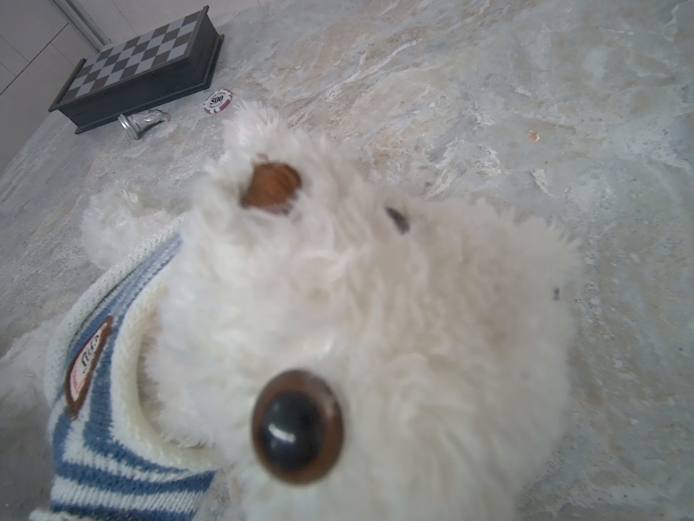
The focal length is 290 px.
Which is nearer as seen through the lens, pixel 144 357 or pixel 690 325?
pixel 144 357

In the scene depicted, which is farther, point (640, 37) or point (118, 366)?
point (640, 37)

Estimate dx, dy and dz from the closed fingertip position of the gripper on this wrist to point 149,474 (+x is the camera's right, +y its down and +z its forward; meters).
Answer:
(-0.077, 0.022, 0.020)

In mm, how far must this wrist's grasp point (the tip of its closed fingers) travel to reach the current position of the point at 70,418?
115

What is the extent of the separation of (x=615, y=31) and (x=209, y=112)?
1.403ft

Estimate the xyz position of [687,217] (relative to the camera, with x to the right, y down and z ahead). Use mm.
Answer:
(206, -24, 177)

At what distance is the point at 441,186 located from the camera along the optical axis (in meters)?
0.238

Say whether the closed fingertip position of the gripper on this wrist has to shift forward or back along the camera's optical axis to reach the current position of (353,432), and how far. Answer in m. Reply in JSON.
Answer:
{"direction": "back", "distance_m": 0.032}

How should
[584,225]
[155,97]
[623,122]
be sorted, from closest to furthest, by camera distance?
[584,225], [623,122], [155,97]

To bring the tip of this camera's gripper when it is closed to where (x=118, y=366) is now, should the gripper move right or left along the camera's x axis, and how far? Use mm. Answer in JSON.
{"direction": "left", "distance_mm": 87}

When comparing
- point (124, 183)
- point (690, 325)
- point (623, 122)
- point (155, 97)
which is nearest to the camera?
point (690, 325)

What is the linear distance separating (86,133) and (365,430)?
62.0cm

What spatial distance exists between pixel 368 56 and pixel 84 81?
436 millimetres

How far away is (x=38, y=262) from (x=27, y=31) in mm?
506

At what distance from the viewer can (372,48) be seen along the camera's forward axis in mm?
354

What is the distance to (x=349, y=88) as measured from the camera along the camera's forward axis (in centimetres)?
33.1

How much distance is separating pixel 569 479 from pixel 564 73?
0.931 feet

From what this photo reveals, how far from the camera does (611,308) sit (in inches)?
6.52

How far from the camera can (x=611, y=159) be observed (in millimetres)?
208

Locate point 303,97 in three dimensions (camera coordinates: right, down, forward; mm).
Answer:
(-50, -173, 348)

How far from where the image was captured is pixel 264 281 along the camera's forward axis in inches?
2.64

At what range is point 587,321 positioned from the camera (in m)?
0.166

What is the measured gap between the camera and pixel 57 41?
611 millimetres

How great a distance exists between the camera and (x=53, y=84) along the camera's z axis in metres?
0.608

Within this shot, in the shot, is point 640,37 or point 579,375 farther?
point 640,37

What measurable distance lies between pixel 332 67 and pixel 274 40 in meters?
0.135

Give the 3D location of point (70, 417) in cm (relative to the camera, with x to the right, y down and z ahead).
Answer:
(-11.2, 6.0, 11.5)
